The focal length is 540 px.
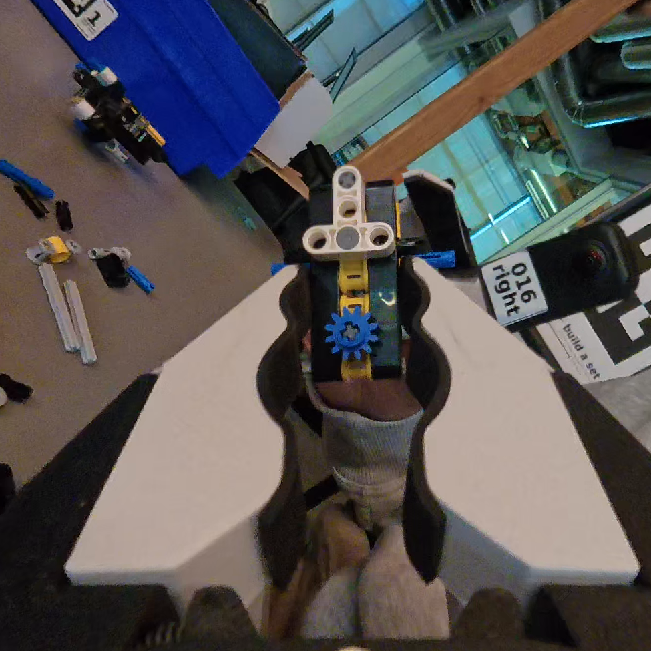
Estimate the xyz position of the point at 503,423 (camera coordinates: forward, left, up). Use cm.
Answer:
(8.2, -2.8, -1.5)

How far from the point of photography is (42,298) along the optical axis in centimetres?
20.6

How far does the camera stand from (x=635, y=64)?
282.5 cm

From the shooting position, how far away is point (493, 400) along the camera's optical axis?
0.285ft

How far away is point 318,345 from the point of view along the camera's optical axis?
0.139 metres

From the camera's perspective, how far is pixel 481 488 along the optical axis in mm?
72

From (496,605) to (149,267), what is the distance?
0.901 ft

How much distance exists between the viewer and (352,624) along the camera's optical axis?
0.230 m

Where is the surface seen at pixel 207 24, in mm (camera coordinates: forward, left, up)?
(395, 84, 220)

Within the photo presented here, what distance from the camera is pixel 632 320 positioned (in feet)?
2.430

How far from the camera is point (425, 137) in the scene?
2.818m

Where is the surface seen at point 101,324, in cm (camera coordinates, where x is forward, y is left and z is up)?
(22.8, 9.1, 0.1)

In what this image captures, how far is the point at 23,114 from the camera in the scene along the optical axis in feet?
0.916
